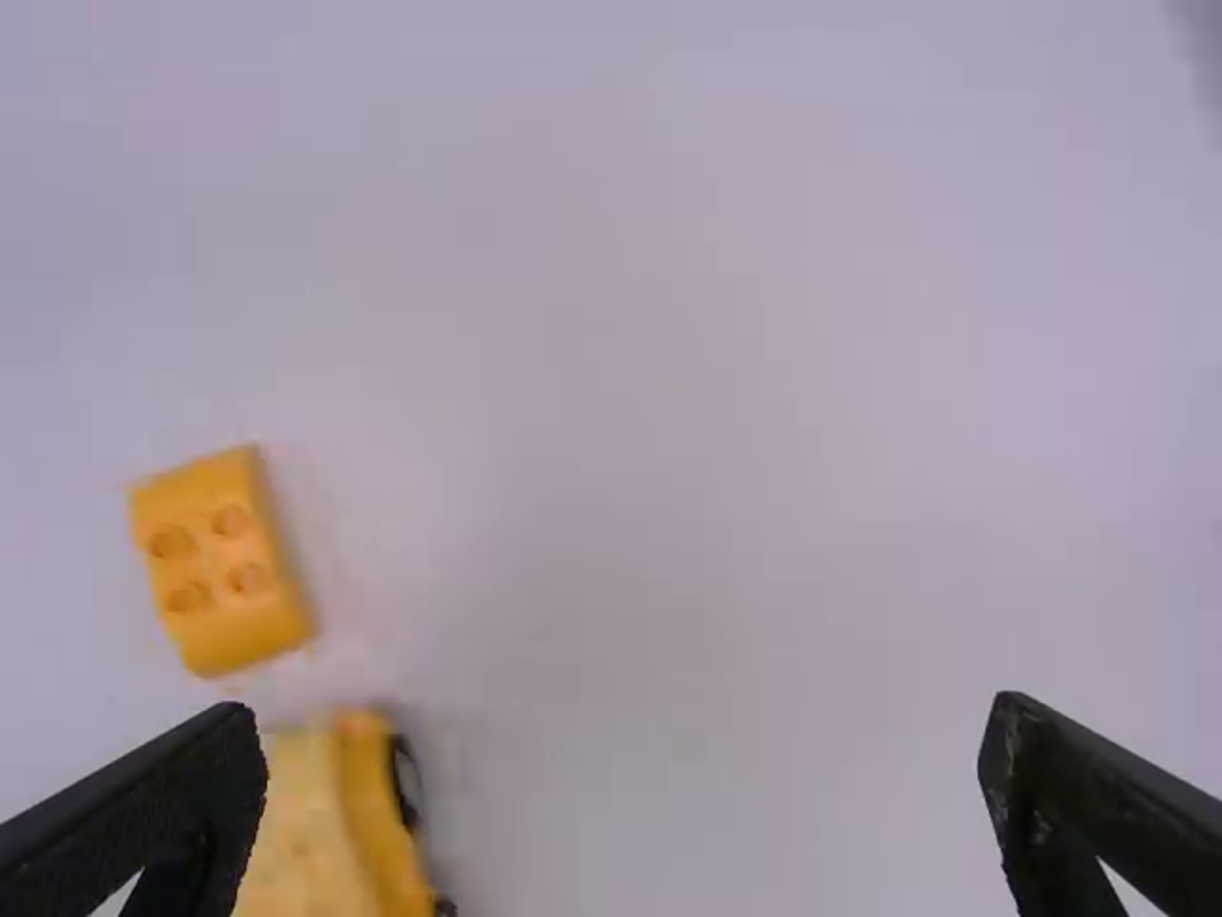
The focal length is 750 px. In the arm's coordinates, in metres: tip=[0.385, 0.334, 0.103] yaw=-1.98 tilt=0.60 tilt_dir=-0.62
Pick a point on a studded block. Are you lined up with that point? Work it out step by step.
Studded block: at (220, 560)
Spot straight below the gripper: (557, 643)
Gap right in the picture: about -0.088 m
Gap up in the picture: about 0.025 m
Picture right, in the arm's axes = (cos(yaw), sin(yaw)) = (cos(-1.98), sin(-1.98)) = (-0.398, -0.917)
Picture up, in the arm's axes = (-sin(yaw), cos(yaw)) = (0.917, -0.398)
Move = gap right * picture right + gap up * picture up = -0.088 * (-0.398, -0.917) + 0.025 * (0.917, -0.398) = (0.058, 0.071) m
New position = tip + move = (0.385, 0.334) + (0.058, 0.071) = (0.443, 0.405) m
Distance to move = sqrt(0.058^2 + 0.071^2) = 0.092 m
Lined up (within 0.02 m)? 0.092 >= 0.02, so no
